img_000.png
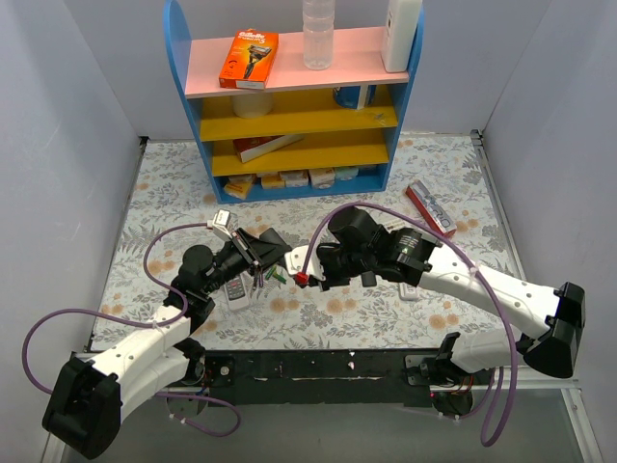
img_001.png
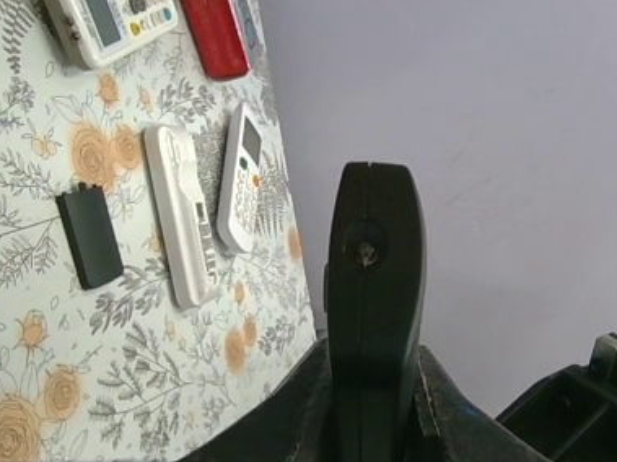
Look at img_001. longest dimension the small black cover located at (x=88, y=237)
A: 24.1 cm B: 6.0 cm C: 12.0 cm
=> B
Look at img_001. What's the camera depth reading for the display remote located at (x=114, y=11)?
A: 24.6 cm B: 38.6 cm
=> B
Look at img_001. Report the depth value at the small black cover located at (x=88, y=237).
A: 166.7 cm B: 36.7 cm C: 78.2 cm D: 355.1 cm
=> B
